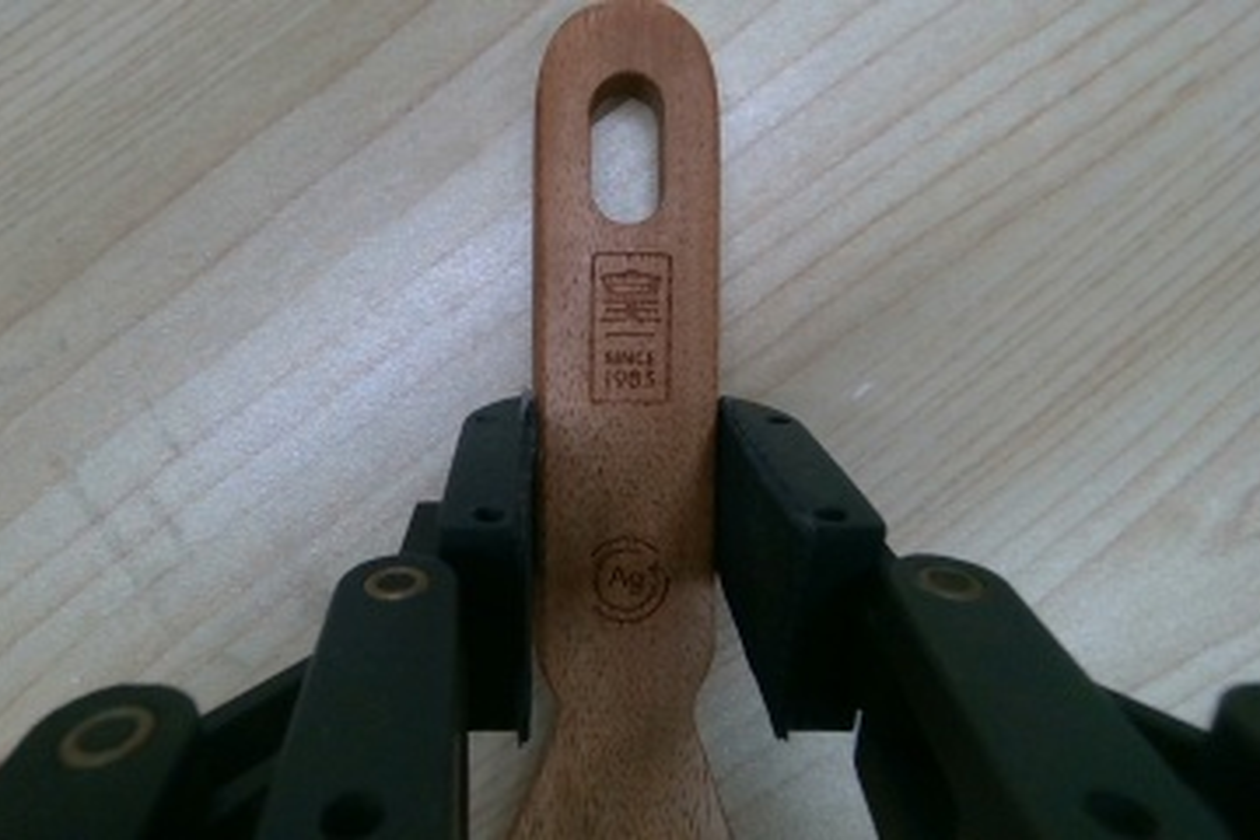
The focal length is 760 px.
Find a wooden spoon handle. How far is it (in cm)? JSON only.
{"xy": [624, 274], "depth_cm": 8.8}
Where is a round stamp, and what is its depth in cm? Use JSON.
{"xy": [631, 579], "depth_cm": 8.9}
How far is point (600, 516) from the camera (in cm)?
8.9
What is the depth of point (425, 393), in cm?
11.2
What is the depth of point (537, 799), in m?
0.089
